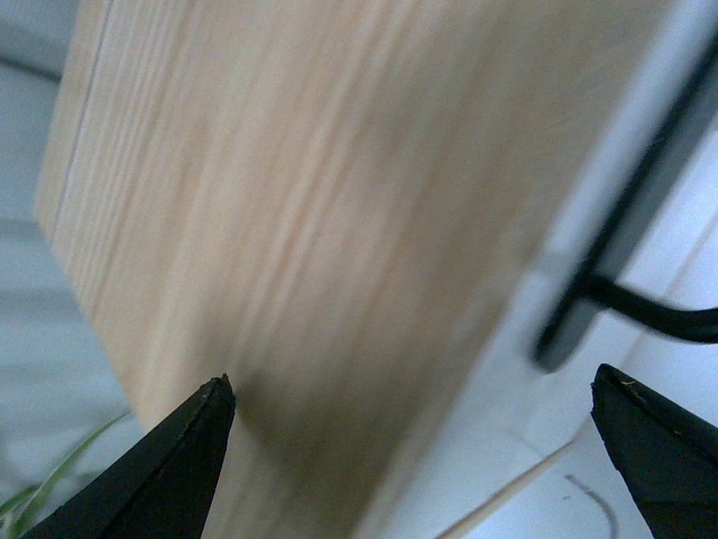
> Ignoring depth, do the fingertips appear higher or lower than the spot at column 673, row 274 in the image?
lower
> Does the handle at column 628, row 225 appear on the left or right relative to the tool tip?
right
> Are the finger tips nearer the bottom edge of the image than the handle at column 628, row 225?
yes
